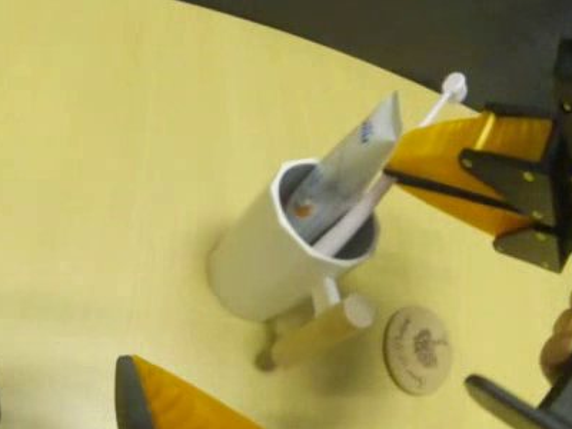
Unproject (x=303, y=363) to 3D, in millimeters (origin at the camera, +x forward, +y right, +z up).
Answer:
(352, 25, -132)

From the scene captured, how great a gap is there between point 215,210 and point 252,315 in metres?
0.11

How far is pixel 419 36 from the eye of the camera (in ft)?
2.24

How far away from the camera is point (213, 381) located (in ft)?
0.99

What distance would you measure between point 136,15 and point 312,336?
478 millimetres

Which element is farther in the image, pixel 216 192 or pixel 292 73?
pixel 292 73

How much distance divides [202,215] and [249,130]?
14.0 cm

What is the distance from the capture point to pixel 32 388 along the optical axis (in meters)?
0.23

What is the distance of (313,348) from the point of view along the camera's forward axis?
0.951 feet

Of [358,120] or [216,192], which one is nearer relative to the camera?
[216,192]

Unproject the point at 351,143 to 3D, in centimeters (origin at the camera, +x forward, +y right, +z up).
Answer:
(28.0, 4.3, 4.7)

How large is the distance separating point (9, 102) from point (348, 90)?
45.3cm

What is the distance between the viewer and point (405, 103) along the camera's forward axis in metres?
0.69

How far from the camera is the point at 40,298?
264 mm

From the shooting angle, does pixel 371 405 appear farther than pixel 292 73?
No

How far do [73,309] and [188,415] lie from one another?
194 mm

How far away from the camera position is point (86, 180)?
1.095ft

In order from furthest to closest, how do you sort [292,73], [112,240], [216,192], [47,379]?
[292,73] → [216,192] → [112,240] → [47,379]

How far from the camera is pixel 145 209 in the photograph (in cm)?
34.8

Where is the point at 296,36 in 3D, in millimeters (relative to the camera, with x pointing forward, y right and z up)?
(661, 38, 300)

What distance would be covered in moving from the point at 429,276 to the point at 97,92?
0.42 meters

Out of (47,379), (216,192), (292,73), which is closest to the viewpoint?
(47,379)

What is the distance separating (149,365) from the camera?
0.467 feet
